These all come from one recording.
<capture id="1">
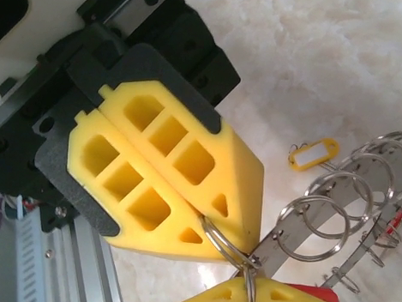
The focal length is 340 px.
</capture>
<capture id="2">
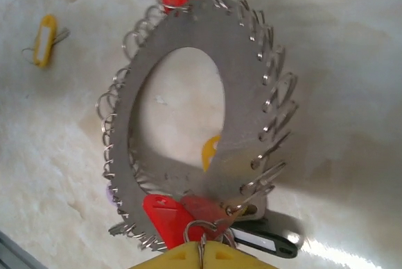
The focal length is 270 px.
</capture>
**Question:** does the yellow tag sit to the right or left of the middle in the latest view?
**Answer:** left

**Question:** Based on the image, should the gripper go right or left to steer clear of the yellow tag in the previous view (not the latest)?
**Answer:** left

